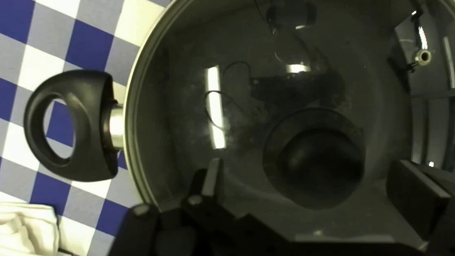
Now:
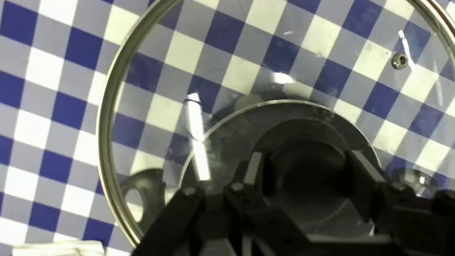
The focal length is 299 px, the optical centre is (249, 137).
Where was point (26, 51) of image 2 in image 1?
out of view
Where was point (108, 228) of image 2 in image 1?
[63, 189]
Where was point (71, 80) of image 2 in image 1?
out of view
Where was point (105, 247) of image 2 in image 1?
[59, 215]
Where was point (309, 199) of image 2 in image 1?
moved
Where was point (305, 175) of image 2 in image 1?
moved
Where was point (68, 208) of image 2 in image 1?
[12, 158]
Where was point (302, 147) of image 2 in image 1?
moved
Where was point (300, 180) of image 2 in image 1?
moved
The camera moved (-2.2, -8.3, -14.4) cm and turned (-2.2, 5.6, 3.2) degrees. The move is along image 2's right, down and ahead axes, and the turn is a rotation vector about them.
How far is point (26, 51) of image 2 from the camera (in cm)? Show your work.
Match in image 1: out of view, so can't triangulate
Depth by eye ≈ 38.5 cm
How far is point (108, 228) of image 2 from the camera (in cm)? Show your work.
Match in image 1: (63, 189)
Lens distortion: small
Corrected for the turn = (63, 189) rotated by (2.2, -5.6, -3.2) degrees = (24, 192)
Parallax in x = 24 − 108 = -84 px
Pixels from centre = 24 − 249 = -225 px
Depth = (focal length × move right − pixels from centre × move ahead) ÷ parallax = (299 × (-2.2) − (-225) × (-14.4)) ÷ (-84) = (-657.8 − 3240) ÷ (-84) = -3897.8 ÷ (-84) = 46.4 cm
